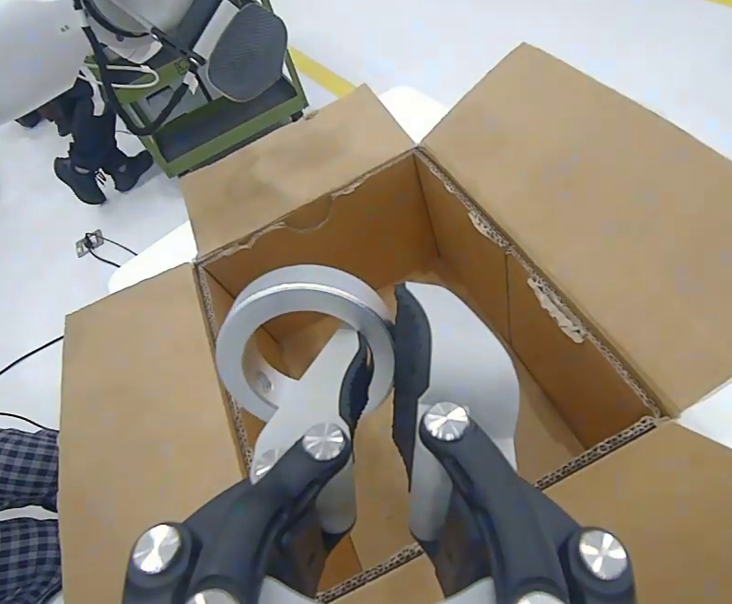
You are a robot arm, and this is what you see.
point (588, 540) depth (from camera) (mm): 66
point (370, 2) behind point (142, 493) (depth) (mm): 2242
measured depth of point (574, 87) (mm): 314
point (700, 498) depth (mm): 154
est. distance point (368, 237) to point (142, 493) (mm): 288
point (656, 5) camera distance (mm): 1883
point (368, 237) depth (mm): 445
